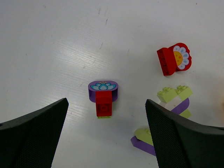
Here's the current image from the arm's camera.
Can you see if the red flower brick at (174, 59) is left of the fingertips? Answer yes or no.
No
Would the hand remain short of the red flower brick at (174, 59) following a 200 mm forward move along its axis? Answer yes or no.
No
